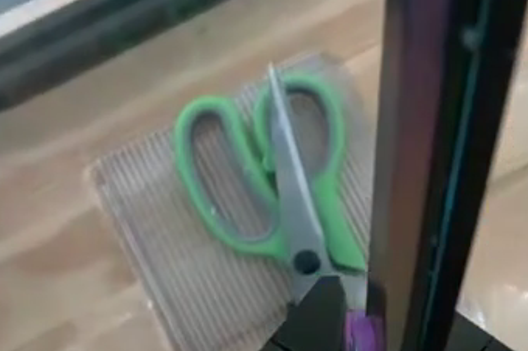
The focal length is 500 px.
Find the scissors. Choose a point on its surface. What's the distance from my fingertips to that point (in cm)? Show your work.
Where the fingertips would meet: at (366, 296), depth ≈ 11.0 cm
Scissors: at (309, 239), depth ≈ 20.9 cm
Forward = object depth - fingertip depth = 20.9 - 11.0 = 9.9 cm
Right of the fingertips ≈ -1.4 cm
Down from the fingertips ≈ -0.6 cm
Straight-line distance = √(forward² + right² + down²) = √(9.9² + (-1.4)² + (-0.6)²) = 10.0 cm
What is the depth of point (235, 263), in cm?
22.0
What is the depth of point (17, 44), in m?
0.21
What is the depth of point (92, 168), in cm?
22.5
